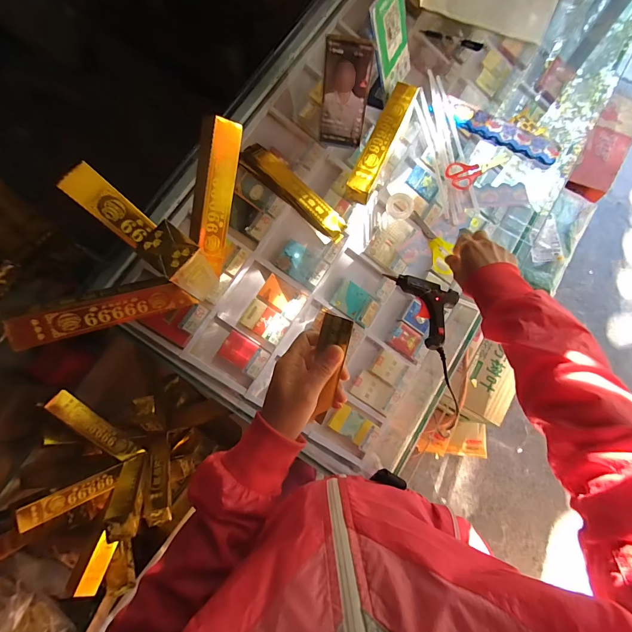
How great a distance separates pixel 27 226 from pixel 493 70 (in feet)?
3.428

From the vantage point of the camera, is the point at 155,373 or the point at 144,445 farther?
the point at 155,373

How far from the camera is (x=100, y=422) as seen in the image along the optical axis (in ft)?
2.261

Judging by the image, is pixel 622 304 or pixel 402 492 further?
pixel 622 304

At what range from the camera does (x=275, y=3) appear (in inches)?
35.00

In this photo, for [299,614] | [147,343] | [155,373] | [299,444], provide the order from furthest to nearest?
[155,373], [147,343], [299,444], [299,614]

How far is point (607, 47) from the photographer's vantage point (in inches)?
33.20

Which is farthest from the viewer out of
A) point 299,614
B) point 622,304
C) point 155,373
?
point 622,304

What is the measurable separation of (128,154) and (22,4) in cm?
64.5

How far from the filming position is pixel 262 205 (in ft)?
2.115

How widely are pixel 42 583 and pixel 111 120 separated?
188.7cm

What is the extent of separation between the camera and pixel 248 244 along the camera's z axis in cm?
64.1

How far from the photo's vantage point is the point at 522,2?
672mm

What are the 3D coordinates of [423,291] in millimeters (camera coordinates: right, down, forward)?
(170, -38, 531)

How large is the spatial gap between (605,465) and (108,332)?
3.036ft

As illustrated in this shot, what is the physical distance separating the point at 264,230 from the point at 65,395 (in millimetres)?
494

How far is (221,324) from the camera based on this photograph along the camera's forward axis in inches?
25.56

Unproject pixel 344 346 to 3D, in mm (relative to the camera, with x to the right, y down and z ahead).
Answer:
(29, 32, 348)

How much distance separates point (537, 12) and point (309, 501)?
0.963 meters

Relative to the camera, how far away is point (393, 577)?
0.212 metres

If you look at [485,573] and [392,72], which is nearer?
[485,573]

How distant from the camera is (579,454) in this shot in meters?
0.310

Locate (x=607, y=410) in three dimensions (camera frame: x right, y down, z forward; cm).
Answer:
(26.4, 8.5, 30.4)
